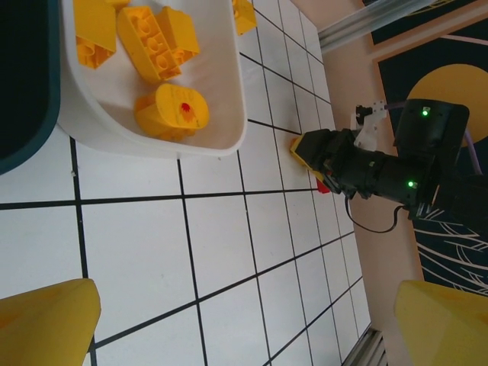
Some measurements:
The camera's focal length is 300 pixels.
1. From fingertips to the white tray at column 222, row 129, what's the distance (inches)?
The gap is 8.5 inches.
